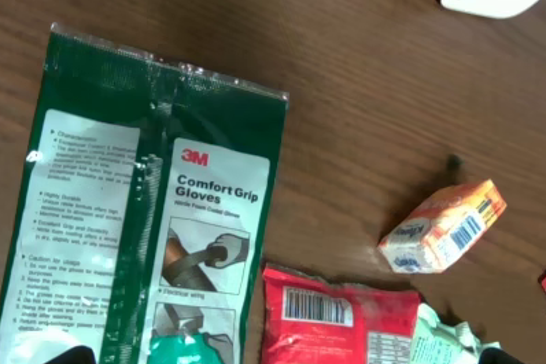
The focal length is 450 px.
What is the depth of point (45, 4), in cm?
25.2
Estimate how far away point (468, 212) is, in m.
0.28
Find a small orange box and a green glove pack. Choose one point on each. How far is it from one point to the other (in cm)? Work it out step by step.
Small orange box: pixel (450, 220), depth: about 28.0 cm
Green glove pack: pixel (155, 144), depth: about 25.5 cm
Gap across the image: about 18.4 cm
Depth gap = 28.0 - 25.5 = 2.5 cm
Distance = sqrt(gap across the image^2 + depth gap^2) = sqrt(18.4^2 + 2.5^2) = 18.6 cm
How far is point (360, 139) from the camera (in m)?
0.32
